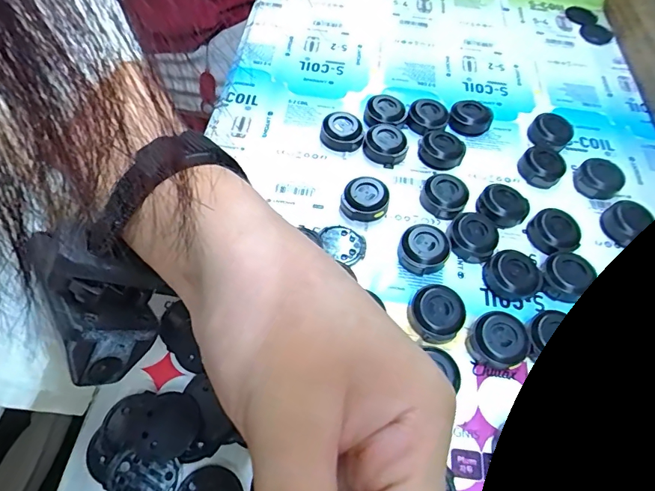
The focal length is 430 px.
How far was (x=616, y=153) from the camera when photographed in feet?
1.071

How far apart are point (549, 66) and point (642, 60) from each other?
7.5 centimetres

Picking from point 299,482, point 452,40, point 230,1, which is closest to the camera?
point 299,482

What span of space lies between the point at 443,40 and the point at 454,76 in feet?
0.144

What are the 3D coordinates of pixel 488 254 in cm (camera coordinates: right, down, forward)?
(9.7, 0.6, 26.0)

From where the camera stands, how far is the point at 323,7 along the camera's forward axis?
1.340 ft

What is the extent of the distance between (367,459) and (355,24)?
392 millimetres

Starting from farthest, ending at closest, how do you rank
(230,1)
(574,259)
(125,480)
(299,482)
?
(230,1), (574,259), (125,480), (299,482)

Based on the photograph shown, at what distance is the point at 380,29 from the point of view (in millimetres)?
394

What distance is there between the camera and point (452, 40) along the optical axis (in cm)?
39.0

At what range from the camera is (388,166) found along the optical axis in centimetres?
30.5

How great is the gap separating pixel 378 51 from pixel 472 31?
0.349 feet

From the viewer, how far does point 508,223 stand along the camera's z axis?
0.925 ft

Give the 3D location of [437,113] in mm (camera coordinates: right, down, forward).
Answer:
(82, -99, 323)

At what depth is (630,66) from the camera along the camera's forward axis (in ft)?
1.260

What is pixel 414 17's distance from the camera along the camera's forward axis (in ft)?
1.349

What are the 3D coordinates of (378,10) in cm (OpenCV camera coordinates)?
(4.9, -22.7, 41.7)

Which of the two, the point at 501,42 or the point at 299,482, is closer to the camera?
the point at 299,482

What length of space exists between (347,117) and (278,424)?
25.7 cm

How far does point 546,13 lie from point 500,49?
0.091 meters

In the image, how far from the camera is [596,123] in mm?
345

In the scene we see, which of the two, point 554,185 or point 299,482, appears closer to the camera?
point 299,482

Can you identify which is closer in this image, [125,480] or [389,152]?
[125,480]
